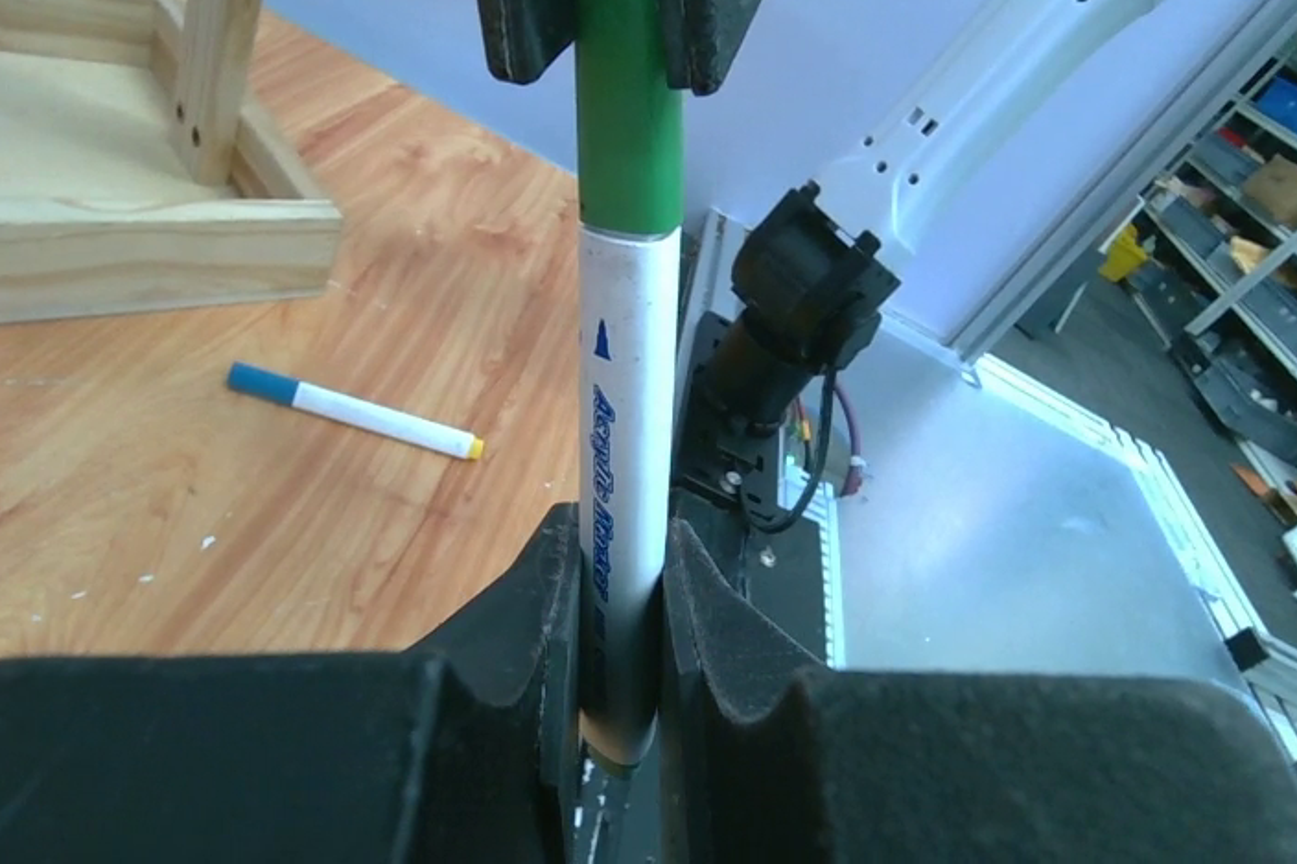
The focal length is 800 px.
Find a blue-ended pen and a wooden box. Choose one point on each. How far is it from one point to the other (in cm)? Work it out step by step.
Blue-ended pen: pixel (253, 380), depth: about 36.6 cm
Wooden box: pixel (30, 94), depth: about 43.6 cm
Difference across the image: about 22.8 cm
Depth difference = 43.6 - 36.6 = 7.0 cm
Distance = sqrt(difference across the image^2 + depth difference^2) = sqrt(22.8^2 + 7.0^2) = 23.9 cm
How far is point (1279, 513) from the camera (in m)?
3.67
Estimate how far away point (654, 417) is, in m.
0.10
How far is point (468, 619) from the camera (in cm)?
9.0
